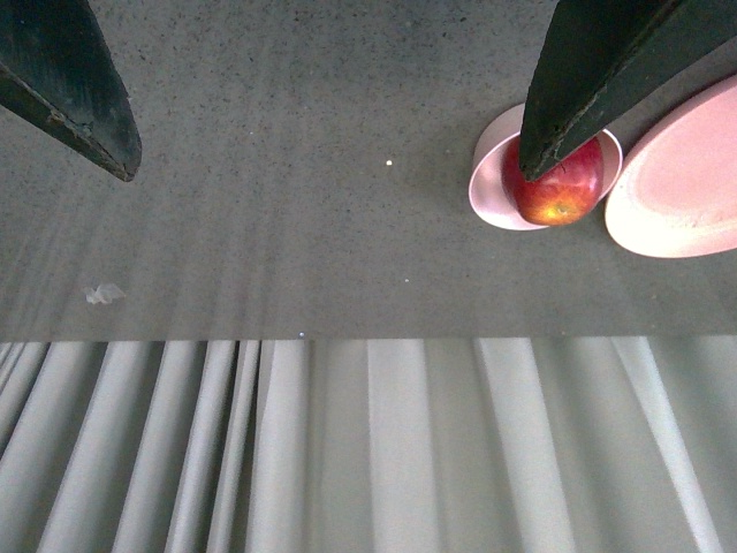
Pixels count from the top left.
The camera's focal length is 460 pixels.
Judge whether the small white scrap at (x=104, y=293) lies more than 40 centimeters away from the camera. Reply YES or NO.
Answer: YES.
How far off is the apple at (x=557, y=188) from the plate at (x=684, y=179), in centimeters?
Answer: 18.4 centimeters.
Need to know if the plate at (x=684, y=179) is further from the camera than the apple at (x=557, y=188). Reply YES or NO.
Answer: YES.
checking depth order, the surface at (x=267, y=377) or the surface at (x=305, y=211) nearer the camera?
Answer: The surface at (x=305, y=211).
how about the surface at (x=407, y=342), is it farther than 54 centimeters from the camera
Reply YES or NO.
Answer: YES.
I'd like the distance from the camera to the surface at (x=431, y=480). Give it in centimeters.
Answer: 61.4 centimeters.
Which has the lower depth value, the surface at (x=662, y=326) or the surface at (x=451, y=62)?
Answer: The surface at (x=451, y=62).
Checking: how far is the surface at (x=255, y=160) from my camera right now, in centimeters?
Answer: 40.8 centimeters.
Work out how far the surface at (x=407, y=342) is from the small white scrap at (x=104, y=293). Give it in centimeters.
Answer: 44.0 centimeters.
